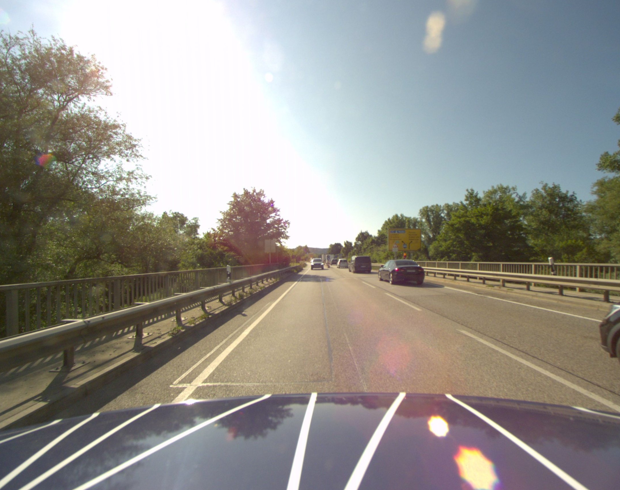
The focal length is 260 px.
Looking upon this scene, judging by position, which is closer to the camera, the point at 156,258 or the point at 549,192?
the point at 156,258

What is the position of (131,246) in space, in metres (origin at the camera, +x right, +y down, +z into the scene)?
(-7.59, 0.08, 11.27)

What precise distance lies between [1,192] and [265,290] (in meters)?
10.6

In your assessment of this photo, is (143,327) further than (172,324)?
No

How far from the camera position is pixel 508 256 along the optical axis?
78.4 ft

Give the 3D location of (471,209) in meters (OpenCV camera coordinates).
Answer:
(15.96, -3.42, 25.83)

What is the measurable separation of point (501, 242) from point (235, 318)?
82.5ft

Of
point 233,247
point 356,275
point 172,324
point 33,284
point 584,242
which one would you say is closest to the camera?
point 172,324

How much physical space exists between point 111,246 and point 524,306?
14.6m

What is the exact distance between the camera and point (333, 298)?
35.0 ft

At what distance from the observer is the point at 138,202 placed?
12456 mm

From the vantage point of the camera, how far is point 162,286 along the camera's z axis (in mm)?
7372

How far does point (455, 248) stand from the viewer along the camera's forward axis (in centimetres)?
2507

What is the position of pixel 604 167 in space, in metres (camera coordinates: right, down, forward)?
(35.03, -9.10, 31.05)

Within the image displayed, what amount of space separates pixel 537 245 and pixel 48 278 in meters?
38.3

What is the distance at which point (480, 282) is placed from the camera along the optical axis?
13.7 meters

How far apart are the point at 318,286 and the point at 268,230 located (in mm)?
16418

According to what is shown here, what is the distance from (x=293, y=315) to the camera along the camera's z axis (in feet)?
25.5

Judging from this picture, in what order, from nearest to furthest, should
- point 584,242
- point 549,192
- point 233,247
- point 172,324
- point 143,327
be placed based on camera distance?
point 143,327
point 172,324
point 233,247
point 584,242
point 549,192

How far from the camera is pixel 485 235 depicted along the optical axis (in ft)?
80.4

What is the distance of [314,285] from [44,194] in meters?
12.6

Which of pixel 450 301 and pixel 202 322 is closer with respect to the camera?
pixel 202 322

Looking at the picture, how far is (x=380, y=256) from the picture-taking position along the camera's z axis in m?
39.9
